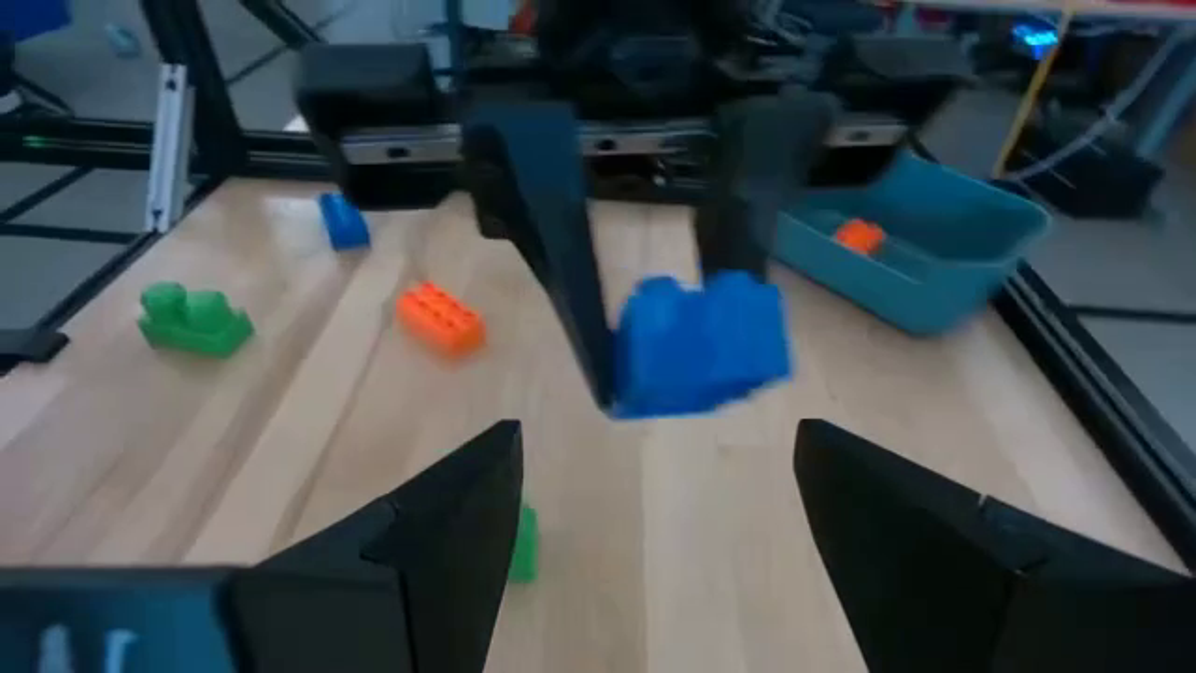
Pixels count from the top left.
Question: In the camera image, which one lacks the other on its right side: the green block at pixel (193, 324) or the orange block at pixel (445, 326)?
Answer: the orange block

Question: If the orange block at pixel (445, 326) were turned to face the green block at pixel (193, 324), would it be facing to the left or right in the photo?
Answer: left

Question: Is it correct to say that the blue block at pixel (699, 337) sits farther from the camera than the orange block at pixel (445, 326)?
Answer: no

